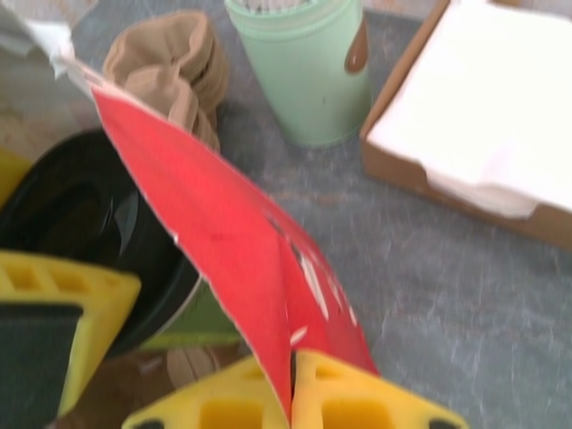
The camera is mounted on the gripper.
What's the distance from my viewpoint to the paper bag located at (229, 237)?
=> approx. 8.5 cm
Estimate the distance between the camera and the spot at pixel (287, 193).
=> approx. 41.4 cm
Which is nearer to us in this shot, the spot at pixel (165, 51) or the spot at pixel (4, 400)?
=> the spot at pixel (4, 400)
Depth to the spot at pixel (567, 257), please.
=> approx. 32.4 cm
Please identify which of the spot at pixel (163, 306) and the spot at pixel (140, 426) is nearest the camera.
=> the spot at pixel (140, 426)
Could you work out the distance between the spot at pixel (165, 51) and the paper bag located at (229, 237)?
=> approx. 42.4 cm
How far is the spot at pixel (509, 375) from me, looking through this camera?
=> approx. 29.7 cm
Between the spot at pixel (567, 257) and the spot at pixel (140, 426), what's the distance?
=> approx. 35.2 cm
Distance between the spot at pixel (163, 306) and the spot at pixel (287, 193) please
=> approx. 28.6 cm
